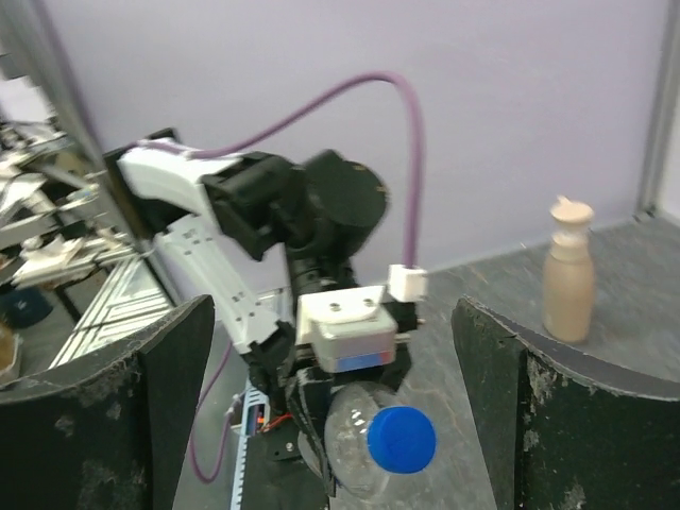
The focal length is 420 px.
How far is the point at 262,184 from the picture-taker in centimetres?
34.2

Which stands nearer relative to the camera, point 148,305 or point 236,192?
point 236,192

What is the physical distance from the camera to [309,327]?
24.2 cm

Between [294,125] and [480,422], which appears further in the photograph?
[294,125]

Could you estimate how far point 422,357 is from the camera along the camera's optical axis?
0.66 m

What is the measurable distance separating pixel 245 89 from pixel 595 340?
26.75 inches

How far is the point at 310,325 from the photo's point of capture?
0.776 feet

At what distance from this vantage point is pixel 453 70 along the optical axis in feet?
2.33

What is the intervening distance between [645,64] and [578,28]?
0.497 ft

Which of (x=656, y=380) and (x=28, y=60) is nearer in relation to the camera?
(x=656, y=380)

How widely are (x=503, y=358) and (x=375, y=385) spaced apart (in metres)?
0.17

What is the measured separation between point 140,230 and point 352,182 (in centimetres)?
35.6

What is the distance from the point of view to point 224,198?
342 millimetres

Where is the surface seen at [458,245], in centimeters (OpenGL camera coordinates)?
(25.8, 2.2, -89.2)

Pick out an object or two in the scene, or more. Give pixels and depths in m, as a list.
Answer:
- blue cap [402,438]: 0.193 m

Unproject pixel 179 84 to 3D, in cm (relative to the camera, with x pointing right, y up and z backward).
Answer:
(-26.5, 28.6, -68.8)

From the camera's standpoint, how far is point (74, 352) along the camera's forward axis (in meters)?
0.91

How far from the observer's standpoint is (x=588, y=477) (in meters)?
0.07
